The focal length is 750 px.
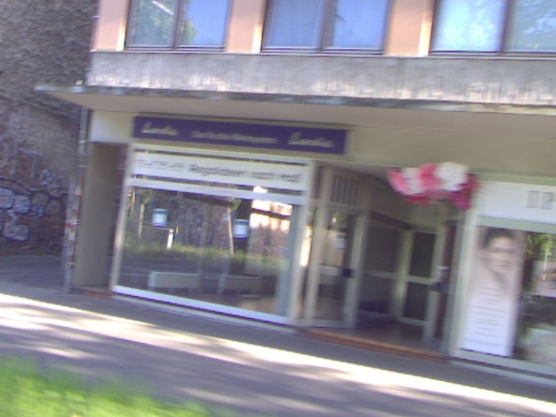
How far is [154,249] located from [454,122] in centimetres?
1656

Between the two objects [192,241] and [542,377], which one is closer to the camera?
[542,377]

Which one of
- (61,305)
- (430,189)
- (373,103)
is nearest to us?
(373,103)

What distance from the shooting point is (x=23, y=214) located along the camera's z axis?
20.0 metres

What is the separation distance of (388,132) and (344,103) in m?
1.73

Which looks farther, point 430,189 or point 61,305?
point 61,305

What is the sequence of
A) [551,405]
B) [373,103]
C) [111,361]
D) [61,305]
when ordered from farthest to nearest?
[61,305] > [373,103] > [551,405] > [111,361]

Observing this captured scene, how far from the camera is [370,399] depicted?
338 inches

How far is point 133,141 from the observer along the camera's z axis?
47.1ft

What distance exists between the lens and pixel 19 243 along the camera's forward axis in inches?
784

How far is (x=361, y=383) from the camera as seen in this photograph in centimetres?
963

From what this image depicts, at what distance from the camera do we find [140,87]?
46.7 feet

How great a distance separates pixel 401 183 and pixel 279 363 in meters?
3.72

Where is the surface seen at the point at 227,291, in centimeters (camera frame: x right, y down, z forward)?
(-121, 191, 1792)

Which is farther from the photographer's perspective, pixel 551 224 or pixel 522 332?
pixel 522 332

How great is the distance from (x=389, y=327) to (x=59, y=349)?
26.7 ft

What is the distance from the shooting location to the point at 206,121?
13.8 metres

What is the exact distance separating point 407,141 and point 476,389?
407cm

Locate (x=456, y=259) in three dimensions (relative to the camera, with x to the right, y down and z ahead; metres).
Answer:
(2.76, 0.78, 11.89)

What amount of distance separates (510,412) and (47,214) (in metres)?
15.3

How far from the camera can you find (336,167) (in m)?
13.2

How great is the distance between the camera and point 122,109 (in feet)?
45.8

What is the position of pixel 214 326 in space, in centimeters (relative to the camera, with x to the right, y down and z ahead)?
(-112, 195, 1281)
